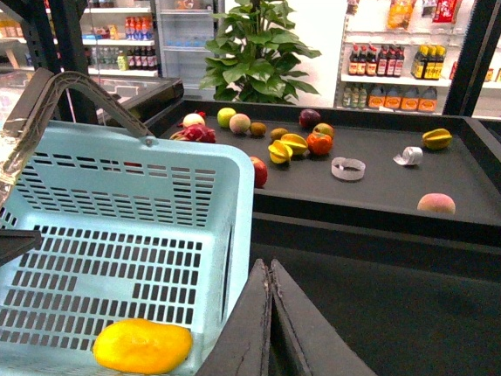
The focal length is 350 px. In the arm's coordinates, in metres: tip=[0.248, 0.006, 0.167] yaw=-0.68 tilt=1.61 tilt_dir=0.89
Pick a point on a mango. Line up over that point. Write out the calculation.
Mango: at (142, 345)
Going straight down, the gripper lands: below the picture
Error right in the picture: about -0.126 m
Error up in the picture: about 0.215 m
Picture right, in the arm's axes = (cos(yaw), sin(yaw)) = (cos(-0.68), sin(-0.68)) = (0.778, -0.629)
Picture up, in the arm's axes = (-sin(yaw), cos(yaw)) = (0.629, 0.778)
Move = error right * picture right + error up * picture up = -0.126 * (0.778, -0.629) + 0.215 * (0.629, 0.778) = (0.037, 0.247) m
New position = tip + move = (0.248, 0.006) + (0.037, 0.247) = (0.285, 0.253) m
Distance to move = sqrt(0.037^2 + 0.247^2) = 0.250 m
Lined up before moving (within 0.02 m)? 0.250 >= 0.02, so no
